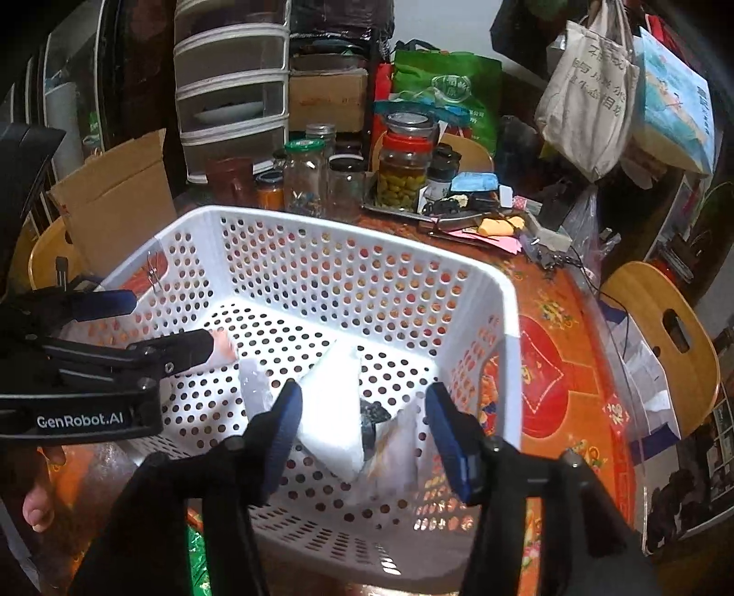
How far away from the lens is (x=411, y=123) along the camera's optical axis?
0.406 metres

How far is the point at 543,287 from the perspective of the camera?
395 millimetres

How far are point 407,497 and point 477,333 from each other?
14.0cm

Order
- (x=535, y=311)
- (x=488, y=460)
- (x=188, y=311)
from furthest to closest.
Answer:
(x=535, y=311) → (x=188, y=311) → (x=488, y=460)

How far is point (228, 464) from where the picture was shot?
0.219 ft

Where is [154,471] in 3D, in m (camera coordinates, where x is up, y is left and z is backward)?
(-0.047, 0.063, -0.057)

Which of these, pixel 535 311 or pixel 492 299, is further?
pixel 535 311

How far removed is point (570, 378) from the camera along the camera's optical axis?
27.7 cm

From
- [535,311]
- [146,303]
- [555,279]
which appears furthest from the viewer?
[555,279]

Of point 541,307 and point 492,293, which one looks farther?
point 541,307

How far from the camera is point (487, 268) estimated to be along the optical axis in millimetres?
197

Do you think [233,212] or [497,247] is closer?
[233,212]

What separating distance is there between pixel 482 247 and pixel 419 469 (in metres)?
0.384

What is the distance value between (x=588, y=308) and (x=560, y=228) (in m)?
0.222

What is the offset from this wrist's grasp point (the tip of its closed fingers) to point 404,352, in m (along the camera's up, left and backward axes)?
(-0.002, -0.039, -0.149)

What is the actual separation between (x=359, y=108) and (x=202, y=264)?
741mm

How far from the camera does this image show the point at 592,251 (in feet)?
1.836

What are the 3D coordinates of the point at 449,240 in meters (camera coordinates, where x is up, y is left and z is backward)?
(0.125, -0.144, -0.452)

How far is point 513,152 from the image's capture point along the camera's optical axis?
0.780 meters

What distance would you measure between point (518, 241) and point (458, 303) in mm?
316

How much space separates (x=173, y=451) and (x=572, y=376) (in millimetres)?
423

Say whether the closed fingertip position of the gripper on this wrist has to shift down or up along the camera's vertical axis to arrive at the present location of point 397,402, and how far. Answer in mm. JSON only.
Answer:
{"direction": "down", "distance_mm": 42}

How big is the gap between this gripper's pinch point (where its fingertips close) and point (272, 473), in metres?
0.064

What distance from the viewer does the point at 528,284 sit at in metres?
0.395

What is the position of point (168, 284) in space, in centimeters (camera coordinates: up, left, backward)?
(2.9, 19.6, -23.2)

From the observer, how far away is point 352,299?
264 mm

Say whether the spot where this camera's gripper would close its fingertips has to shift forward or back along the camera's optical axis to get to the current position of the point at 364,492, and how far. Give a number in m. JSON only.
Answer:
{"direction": "forward", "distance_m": 0.054}
